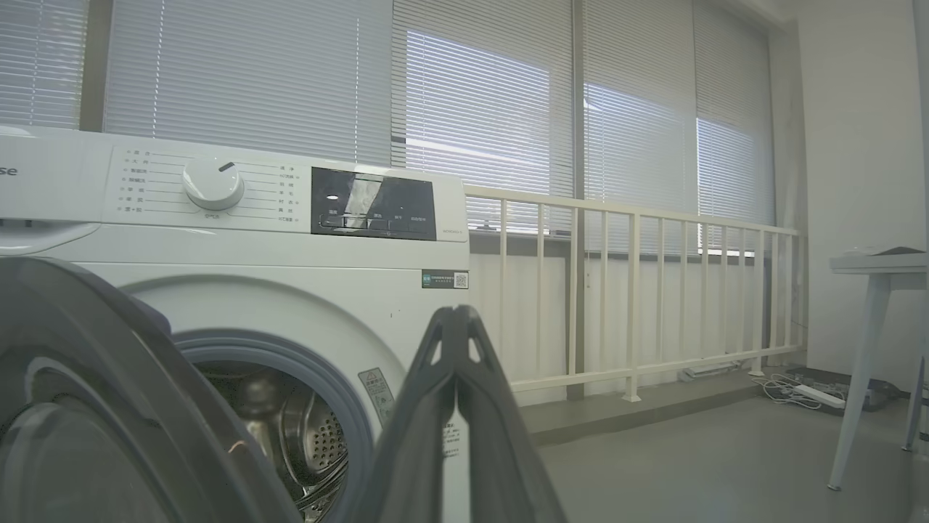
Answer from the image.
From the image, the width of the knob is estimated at 0.06 m.
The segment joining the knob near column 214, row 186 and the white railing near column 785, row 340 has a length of 2.73 m.
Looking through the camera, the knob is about 0.35 m away.
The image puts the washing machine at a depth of 0.38 m.
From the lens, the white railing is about 2.00 m away.
